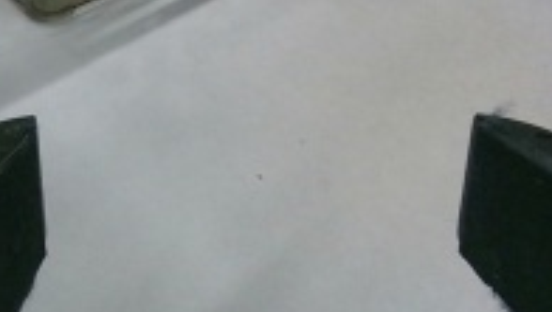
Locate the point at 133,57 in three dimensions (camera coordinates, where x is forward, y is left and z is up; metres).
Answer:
(0.209, 0.050, 0.035)

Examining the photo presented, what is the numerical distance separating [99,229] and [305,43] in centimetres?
10.6

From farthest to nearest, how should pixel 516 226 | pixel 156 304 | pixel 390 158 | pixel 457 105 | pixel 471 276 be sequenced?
pixel 457 105, pixel 390 158, pixel 471 276, pixel 156 304, pixel 516 226

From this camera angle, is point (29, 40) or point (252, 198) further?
point (29, 40)

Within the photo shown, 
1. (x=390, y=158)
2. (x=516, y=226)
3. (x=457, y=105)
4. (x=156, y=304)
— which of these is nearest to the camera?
(x=516, y=226)

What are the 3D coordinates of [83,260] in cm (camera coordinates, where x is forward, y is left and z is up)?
(16.0, 5.2, -2.8)

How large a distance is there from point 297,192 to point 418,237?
3.7cm

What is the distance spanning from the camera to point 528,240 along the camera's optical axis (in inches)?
3.51

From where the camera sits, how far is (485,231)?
0.098m

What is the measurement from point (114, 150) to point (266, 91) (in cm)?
5.7

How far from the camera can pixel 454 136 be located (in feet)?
0.692

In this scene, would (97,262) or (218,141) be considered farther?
(218,141)

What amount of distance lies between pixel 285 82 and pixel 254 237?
2.49 inches

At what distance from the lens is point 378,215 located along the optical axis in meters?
0.186

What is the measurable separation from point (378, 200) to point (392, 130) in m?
0.030

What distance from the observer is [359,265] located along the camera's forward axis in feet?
0.572

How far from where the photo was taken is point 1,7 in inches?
8.43

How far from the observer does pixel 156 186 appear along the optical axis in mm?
178

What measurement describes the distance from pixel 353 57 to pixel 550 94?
0.072 metres

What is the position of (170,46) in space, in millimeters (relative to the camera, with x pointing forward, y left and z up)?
(215, 38, 40)

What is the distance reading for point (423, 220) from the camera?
18.8cm

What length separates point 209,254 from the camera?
168 mm

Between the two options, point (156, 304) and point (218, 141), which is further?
point (218, 141)
